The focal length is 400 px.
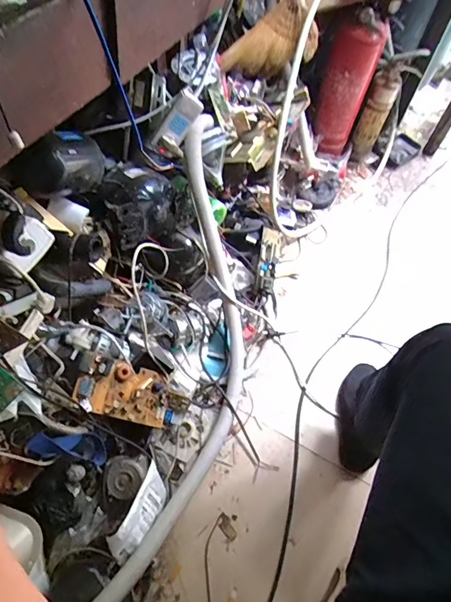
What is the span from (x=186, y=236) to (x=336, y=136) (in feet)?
2.33

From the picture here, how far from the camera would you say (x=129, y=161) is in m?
0.91

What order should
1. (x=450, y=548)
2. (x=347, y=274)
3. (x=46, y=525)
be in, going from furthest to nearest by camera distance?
(x=347, y=274)
(x=46, y=525)
(x=450, y=548)

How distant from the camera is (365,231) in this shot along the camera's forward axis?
1.35 m

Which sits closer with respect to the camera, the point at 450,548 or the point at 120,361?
the point at 450,548

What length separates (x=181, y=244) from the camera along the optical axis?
3.177 ft

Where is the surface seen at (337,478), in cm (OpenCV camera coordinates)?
(25.1, 39.4, 89.3)

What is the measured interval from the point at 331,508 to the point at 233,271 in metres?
0.62

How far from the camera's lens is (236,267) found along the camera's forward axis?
43.15 inches

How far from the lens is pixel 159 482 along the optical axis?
773mm

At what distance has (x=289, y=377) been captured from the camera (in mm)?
1002

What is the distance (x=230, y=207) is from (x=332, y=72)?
0.49 meters

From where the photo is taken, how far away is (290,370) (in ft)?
3.32

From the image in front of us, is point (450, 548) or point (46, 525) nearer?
point (450, 548)

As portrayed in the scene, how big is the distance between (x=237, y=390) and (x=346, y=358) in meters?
0.33

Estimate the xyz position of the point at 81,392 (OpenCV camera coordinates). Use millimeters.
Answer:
(-262, 167, 727)

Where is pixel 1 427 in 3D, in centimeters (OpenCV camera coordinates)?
(-31.3, 17.7, 56.0)

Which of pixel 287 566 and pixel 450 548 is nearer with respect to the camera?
pixel 450 548

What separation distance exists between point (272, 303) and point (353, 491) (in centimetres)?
49.5

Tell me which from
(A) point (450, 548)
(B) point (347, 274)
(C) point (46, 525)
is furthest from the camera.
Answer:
(B) point (347, 274)

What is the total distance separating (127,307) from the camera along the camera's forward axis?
89.2 centimetres

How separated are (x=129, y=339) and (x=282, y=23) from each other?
2.841 feet

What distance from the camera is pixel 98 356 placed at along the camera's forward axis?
30.19 inches
